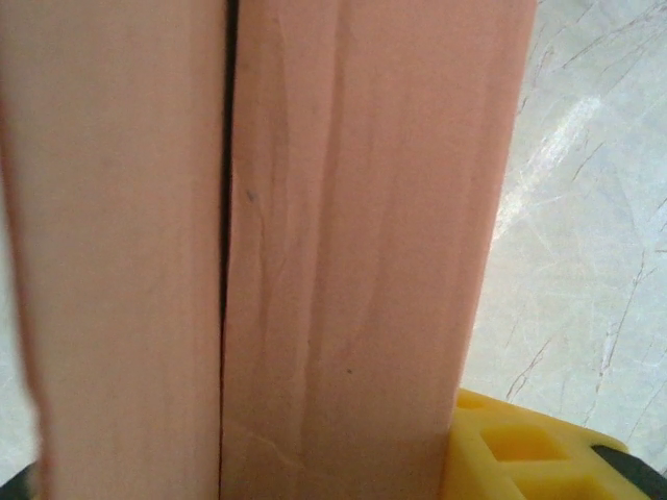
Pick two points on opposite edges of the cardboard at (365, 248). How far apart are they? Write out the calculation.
Actual size ≈ 3.5 cm
Edge pixels: (232, 243), (486, 253)
Size in pixels = √((486 − 232)² + (253 − 243)²) = 254 px
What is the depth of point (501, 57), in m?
0.05
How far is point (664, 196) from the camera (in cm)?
16.4
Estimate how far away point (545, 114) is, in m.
0.15
